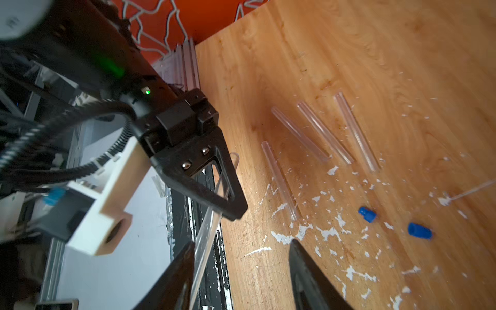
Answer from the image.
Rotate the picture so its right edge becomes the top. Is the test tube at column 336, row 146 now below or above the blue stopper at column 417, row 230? Below.
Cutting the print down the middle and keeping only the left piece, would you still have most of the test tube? No.
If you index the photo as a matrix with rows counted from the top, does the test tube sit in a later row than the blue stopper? No.
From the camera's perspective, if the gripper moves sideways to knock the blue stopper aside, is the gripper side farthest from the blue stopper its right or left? Left.
